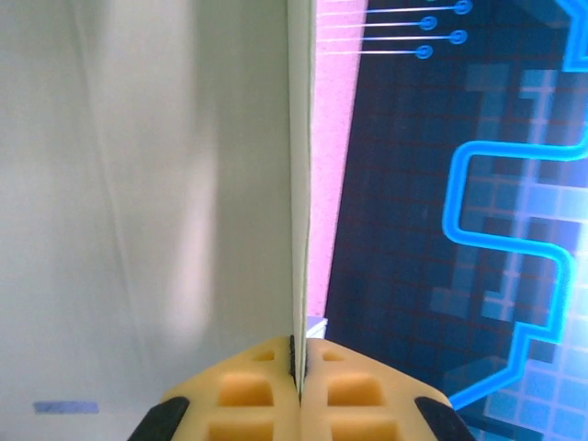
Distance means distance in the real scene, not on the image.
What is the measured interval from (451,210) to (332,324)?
23.1 centimetres

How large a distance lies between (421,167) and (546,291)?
21.4 centimetres

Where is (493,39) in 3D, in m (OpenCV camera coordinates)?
(0.246, -0.229, 0.442)

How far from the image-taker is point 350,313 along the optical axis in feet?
1.704

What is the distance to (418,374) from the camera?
490 millimetres

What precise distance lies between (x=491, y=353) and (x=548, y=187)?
0.218 meters

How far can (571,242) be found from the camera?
42.3 cm

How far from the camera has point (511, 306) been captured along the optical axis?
1.469 feet

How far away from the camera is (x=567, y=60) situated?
1.370 ft

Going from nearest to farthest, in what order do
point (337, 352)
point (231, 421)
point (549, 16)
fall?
point (231, 421)
point (337, 352)
point (549, 16)

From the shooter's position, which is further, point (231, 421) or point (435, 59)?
point (435, 59)

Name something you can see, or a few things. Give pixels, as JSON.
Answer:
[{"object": "box panel", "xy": [147, 183]}]

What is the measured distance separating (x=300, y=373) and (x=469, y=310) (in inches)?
18.26

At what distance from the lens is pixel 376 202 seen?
0.500m

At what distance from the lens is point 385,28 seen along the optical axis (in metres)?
0.485

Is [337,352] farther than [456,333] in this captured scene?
No

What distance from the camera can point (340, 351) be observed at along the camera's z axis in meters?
0.081

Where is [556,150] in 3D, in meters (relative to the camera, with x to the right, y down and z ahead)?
(0.311, -0.088, 0.424)
